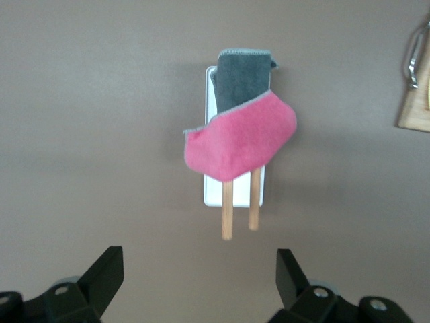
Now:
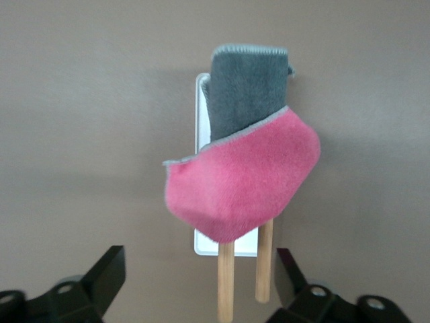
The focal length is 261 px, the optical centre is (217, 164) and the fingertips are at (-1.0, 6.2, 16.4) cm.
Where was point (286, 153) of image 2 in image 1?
[269, 123]
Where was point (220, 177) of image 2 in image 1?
[224, 137]
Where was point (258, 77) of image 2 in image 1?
[249, 70]
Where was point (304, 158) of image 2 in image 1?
[282, 127]
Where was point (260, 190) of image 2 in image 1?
[250, 147]
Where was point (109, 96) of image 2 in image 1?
[139, 84]
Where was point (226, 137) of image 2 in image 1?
[227, 110]
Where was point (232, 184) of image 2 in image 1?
[231, 142]
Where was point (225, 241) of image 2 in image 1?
[227, 180]
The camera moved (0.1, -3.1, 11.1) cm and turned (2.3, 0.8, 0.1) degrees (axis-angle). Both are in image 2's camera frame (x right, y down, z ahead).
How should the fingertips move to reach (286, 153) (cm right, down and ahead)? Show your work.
Match in image 1: (269, 123)
Lens distortion: small
Corrected for the turn = (269, 123) rotated by (-2.3, -0.8, -0.1) degrees = (265, 134)
Shift in x = 265 − 286 = -21 px
Pixels from centre = 265 − 217 = 48 px
Depth = (focal length × move right − pixels from centre × move ahead) ÷ shift = (261 × 0.1 − 48 × 11.1) ÷ (-21) = (26.1 − 532.8) ÷ (-21) = -506.7 ÷ (-21) = 24.1 cm
Right of the camera = (x − centre x) × depth ÷ focal length = (286 − 217) × 24.1 ÷ 261 = 6.4 cm
Down from the camera = (y − centre y) × depth ÷ focal length = (153 − 164) × 24.1 ÷ 261 = -1.0 cm
Offset = (right, down, depth) − fingertips = (6.4, -1.0, 24.1) − (-1.0, 6.2, 16.4) = (7.4, -7.2, 7.7) cm
Between the fingers? no
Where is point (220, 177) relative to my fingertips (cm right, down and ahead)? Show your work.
Match in image 1: (224, 137)
Lens distortion: small
Corrected for the turn = (224, 137) rotated by (-2.3, -0.8, -0.1) degrees = (220, 148)
Shift in y = 148 − 177 = -29 px
Pixels from centre = 148 − 164 = -16 px
Depth = (focal length × move down − pixels from centre × move ahead) ÷ shift = (261 × (-3.1) − (-16) × 11.1) ÷ (-29) = (-809.1 − (-177.6)) ÷ (-29) = -631.5 ÷ (-29) = 21.8 cm
Right of the camera = (x − centre x) × depth ÷ focal length = (220 − 217) × 21.8 ÷ 261 = 0.3 cm
Down from the camera = (y − centre y) × depth ÷ focal length = (177 − 164) × 21.8 ÷ 261 = 1.1 cm
Offset = (right, down, depth) − fingertips = (0.3, 1.1, 21.8) − (-1.0, 6.2, 16.4) = (1.3, -5.1, 5.4) cm
Between the fingers? no
